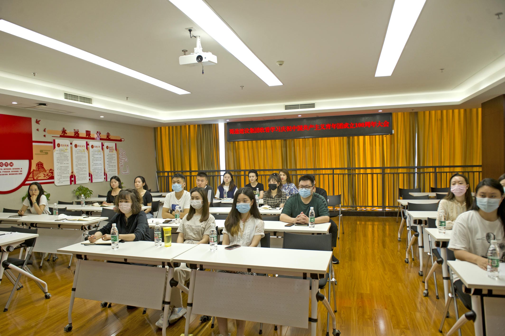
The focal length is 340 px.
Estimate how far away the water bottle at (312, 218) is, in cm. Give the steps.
Endpoints: (311, 206), (311, 227)
Physical size ≈ 24.4 cm
Size in the image = 227 - 206 = 21 px
Depth = focal length · physical size / size in the image = 340 · 24.4 / 21 = 395.0 cm
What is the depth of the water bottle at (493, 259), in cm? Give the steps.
Endpoints: (493, 239), (493, 278)
Physical size ≈ 24.7 cm
Size in the image = 278 - 239 = 39 px
Depth = focal length · physical size / size in the image = 340 · 24.7 / 39 = 215.3 cm
